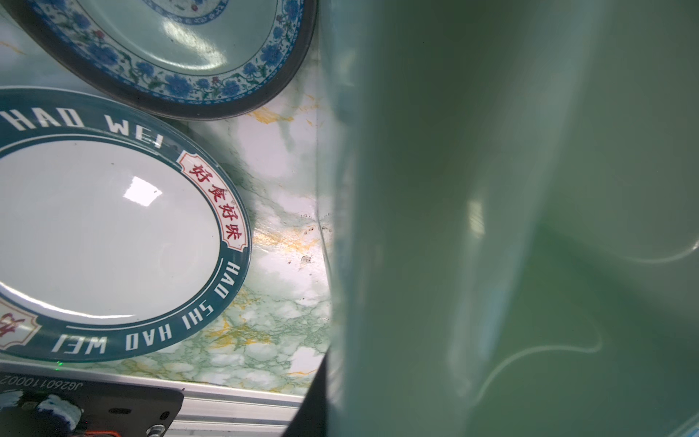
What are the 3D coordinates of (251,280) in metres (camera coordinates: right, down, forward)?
(-0.102, 0.065, 0.228)

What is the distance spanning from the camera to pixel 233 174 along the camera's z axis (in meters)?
0.19

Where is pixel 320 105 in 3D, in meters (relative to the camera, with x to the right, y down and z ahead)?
(-0.032, -0.074, 0.193)

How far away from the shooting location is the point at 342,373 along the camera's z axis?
3.00 inches

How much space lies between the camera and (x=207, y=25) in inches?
5.97

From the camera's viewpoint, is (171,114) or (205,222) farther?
(205,222)

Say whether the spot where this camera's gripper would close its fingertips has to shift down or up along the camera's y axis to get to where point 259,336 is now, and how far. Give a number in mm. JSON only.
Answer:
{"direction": "down", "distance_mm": 77}

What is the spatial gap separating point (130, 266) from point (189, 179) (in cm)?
8.1

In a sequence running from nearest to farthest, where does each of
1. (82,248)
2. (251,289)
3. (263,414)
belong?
(82,248) < (251,289) < (263,414)

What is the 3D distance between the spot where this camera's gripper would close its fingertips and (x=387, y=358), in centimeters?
1.4

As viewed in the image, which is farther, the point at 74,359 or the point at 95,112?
the point at 74,359

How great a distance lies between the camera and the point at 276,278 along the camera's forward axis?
0.24 m

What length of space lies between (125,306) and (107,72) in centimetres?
16.1

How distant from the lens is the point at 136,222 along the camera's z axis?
178 millimetres

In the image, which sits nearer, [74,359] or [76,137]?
[76,137]

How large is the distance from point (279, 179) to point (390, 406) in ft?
0.57

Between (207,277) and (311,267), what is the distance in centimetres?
9.0

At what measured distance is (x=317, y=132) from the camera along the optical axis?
0.20 meters

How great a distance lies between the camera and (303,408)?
2.37 inches

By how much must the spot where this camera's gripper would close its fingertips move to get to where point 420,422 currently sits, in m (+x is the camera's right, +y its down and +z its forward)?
(0.014, -0.001, -0.036)

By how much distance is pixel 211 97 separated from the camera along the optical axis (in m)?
0.16

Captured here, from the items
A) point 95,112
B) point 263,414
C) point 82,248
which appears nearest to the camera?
point 95,112

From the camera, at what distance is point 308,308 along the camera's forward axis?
263 millimetres

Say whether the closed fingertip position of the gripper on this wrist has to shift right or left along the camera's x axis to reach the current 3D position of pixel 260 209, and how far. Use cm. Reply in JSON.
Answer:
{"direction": "left", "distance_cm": 8.6}

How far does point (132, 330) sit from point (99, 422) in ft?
0.34

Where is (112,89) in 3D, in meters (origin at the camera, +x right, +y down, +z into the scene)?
(-0.143, -0.063, 0.140)

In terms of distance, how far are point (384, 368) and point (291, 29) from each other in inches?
7.43
